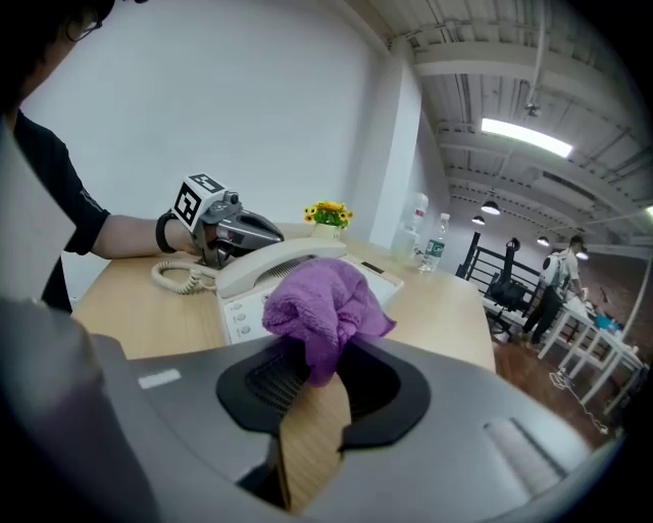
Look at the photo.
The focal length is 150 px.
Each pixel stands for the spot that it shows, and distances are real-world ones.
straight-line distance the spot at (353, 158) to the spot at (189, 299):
137.2 cm
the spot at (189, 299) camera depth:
16.6 cm
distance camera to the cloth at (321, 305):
8.5 cm
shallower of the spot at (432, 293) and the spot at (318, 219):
The spot at (432, 293)
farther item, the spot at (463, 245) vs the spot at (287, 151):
The spot at (463, 245)
